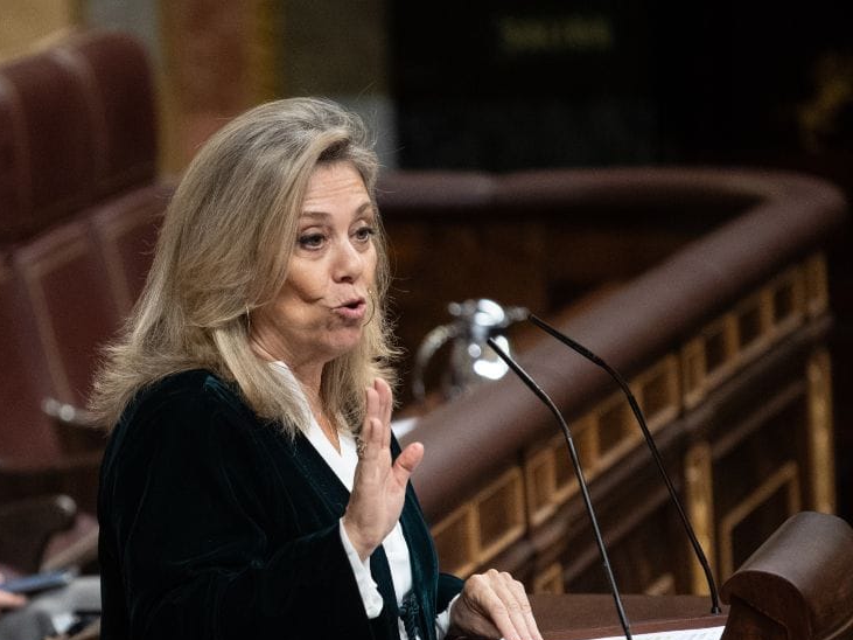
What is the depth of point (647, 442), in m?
8.348
